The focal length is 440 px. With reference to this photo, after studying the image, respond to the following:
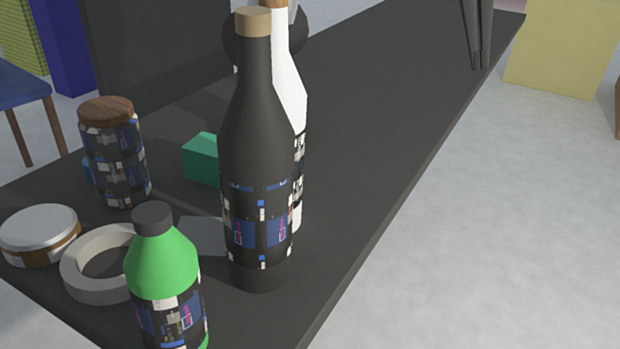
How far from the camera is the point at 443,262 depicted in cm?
145.0

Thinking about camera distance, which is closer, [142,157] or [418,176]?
[142,157]

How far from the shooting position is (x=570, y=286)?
1.391 metres

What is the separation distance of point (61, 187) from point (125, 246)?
177 mm

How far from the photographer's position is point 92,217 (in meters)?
0.589

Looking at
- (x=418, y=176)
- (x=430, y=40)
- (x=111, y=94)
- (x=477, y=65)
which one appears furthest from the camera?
(x=111, y=94)

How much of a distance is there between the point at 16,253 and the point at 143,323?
218mm

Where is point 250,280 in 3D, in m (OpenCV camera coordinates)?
(-0.066, 0.118, 0.485)

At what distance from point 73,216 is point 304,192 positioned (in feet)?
1.011

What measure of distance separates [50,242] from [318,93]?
609mm

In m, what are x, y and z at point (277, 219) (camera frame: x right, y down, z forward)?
(-0.033, 0.046, 0.443)

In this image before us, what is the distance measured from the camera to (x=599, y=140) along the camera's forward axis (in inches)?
86.99

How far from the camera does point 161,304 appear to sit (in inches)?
14.28

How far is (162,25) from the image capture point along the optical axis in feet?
5.690

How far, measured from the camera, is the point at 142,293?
356 millimetres

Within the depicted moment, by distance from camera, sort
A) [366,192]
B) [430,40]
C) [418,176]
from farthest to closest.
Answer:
[430,40] → [418,176] → [366,192]

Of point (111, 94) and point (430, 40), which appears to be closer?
point (430, 40)

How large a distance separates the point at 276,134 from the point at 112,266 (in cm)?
27.9

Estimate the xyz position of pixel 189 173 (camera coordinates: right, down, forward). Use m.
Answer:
(-0.182, -0.002, 0.664)

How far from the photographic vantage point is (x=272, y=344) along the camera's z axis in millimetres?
444

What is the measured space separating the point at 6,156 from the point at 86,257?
166.3cm

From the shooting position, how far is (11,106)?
1.275 meters
